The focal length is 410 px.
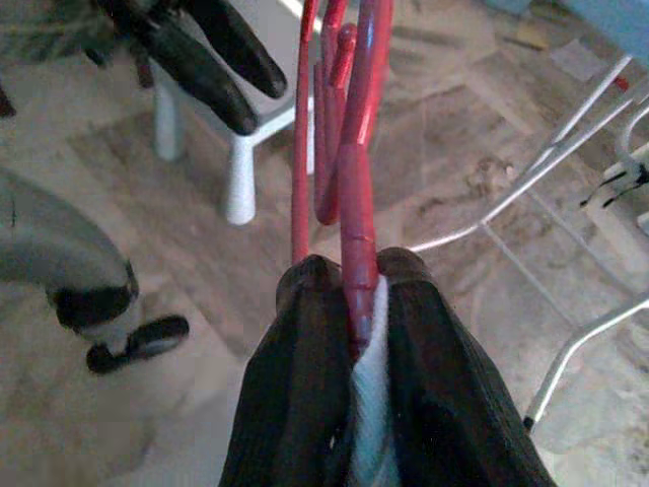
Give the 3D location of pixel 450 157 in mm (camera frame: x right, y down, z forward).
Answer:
(389, -245, 1245)

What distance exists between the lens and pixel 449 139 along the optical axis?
128.7 centimetres

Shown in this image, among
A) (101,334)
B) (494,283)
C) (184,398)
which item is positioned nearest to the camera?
(101,334)

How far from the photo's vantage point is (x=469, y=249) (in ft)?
3.546

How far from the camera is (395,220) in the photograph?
1076mm

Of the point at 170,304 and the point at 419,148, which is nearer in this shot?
the point at 170,304

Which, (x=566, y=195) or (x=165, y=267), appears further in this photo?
(x=566, y=195)

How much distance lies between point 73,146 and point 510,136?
1.296 m

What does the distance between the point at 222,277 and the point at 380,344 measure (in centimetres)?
87.6

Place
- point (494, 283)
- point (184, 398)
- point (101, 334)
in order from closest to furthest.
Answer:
point (101, 334), point (184, 398), point (494, 283)

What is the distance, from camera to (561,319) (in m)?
1.028

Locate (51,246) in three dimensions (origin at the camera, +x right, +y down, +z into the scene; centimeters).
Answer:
(-25.2, 0.7, 37.9)

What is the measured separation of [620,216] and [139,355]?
4.589 ft

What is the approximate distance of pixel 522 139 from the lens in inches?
53.70

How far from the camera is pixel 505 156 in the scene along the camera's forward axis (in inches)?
51.23

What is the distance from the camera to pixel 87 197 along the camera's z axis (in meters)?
0.948

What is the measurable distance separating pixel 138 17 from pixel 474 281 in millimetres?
978

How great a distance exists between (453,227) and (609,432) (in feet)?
1.884

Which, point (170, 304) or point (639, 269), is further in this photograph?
point (639, 269)

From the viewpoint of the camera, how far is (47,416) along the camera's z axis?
2.382 feet

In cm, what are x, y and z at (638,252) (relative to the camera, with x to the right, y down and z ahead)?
(93.5, 4.2, 120.5)

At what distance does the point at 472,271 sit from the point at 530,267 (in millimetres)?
181

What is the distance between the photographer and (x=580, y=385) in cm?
94.2
